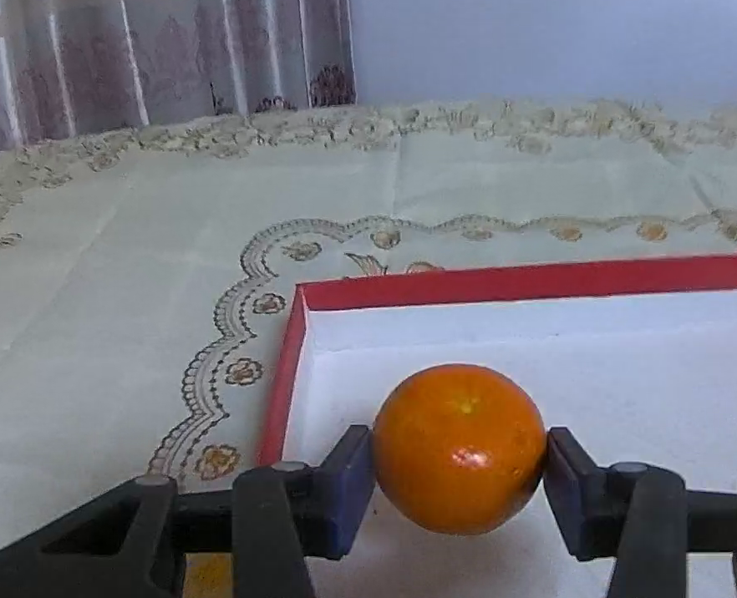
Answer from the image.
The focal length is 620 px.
| proximity winner the surface at (664, 187) vs the red tray near (587, 267) | the red tray near (587, 267) |
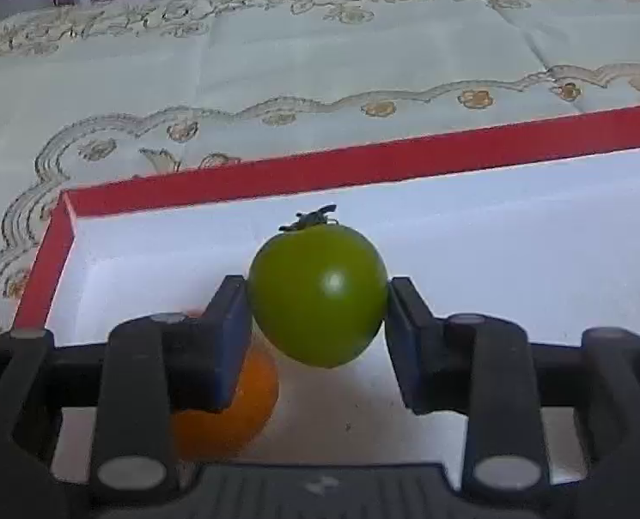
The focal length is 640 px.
| proximity winner the surface at (630, 22) vs the shallow red-walled cardboard tray near (425, 153) | the shallow red-walled cardboard tray near (425, 153) |
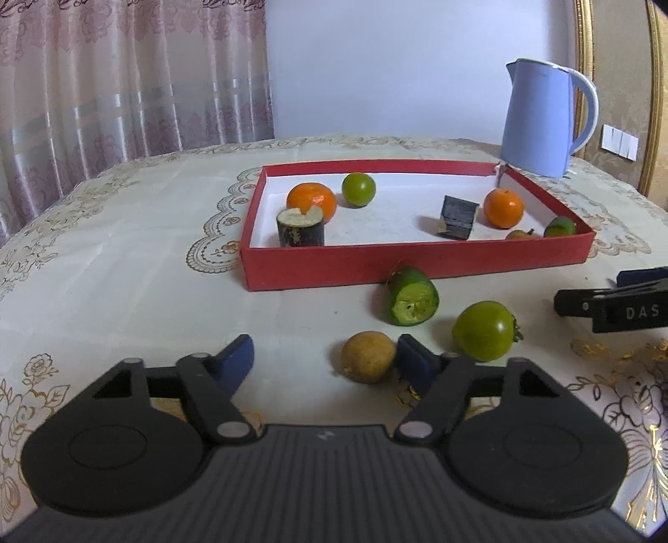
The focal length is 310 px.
| proximity winner the brown round fruit near (368, 356) vs the counter near (125, 259) | the brown round fruit |
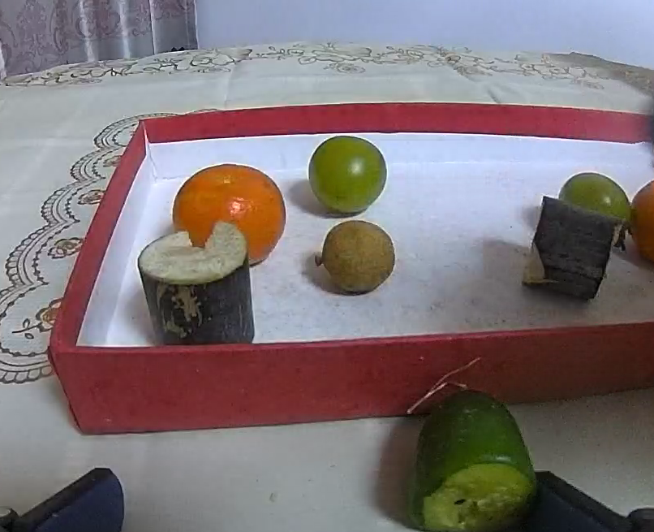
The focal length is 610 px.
| proximity winner the brown longan near (359, 256) vs the surface at (165, 81) | the brown longan near (359, 256) |
